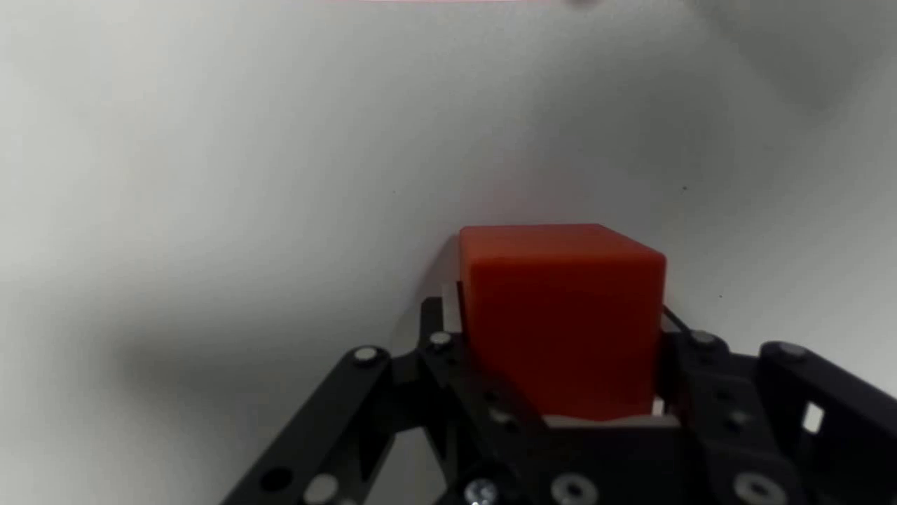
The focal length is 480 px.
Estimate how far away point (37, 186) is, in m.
0.170
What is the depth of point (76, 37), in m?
0.164
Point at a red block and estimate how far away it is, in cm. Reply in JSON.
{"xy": [562, 281], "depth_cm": 12.7}
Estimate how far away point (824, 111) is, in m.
0.175
